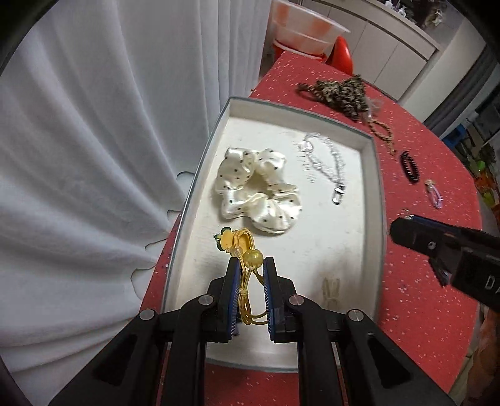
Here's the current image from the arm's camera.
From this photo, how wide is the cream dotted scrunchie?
9.1 centimetres.

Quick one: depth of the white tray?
20.6 centimetres.

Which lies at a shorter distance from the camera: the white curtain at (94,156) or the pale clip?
The pale clip.

